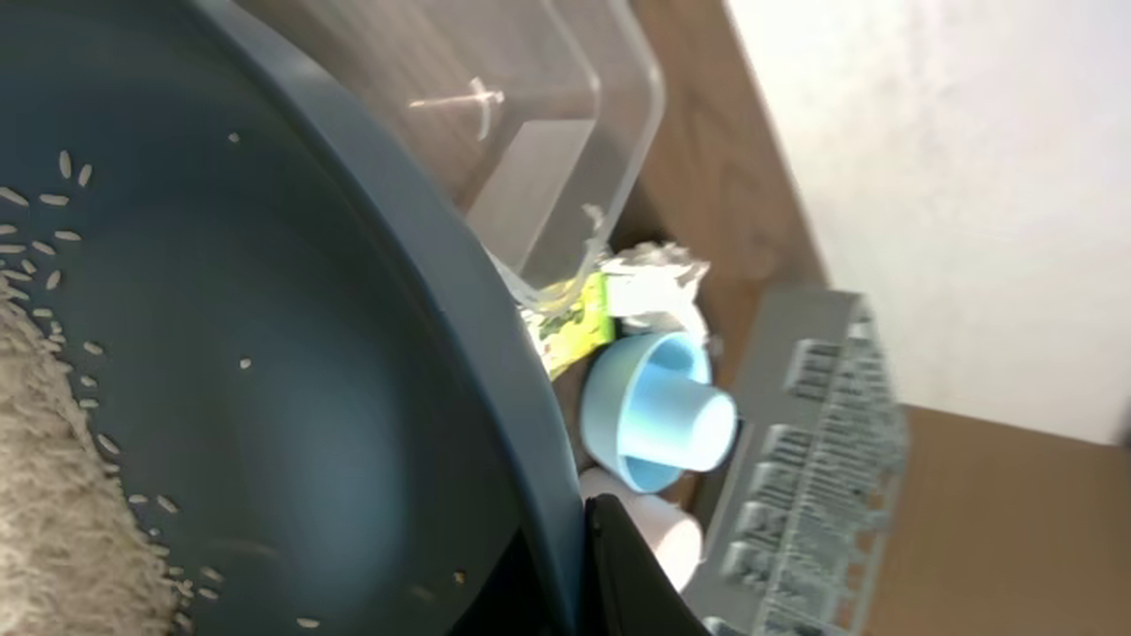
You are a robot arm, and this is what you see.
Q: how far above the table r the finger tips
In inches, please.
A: 7.8 inches.
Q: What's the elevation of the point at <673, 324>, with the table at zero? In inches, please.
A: 1.5 inches.
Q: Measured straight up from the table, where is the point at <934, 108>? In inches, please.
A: 5.8 inches.
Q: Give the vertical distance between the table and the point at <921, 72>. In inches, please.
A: 5.6 inches.
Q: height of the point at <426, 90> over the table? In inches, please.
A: 0.0 inches.
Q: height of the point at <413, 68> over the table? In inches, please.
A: 0.0 inches.
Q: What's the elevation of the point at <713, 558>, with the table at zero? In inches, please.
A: 1.7 inches.
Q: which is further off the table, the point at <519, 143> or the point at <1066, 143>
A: The point at <1066, 143>.
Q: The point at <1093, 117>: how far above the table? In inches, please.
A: 10.0 inches.
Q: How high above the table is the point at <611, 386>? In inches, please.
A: 1.2 inches.
